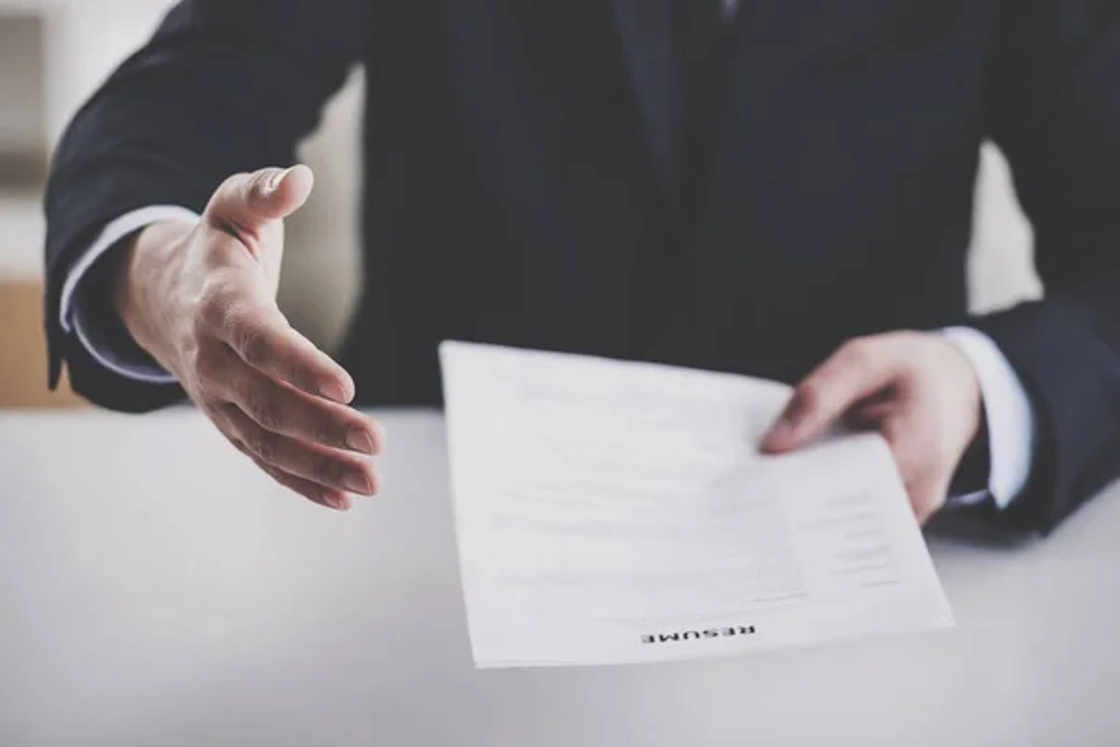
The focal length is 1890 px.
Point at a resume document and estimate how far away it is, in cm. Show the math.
Position in the image: (665, 518)
Endpoints: (452, 469), (934, 574)
Size in pixels = sqrt((934 - 452)^2 + (574 - 469)^2) = 493 px
Actual size: about 21.5 cm
Distance = focal length * actual size / size in pixels = 1890 * 21.5 / 493 = 82.4 cm
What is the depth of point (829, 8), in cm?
116.8
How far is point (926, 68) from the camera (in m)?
1.185
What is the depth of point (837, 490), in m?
0.868
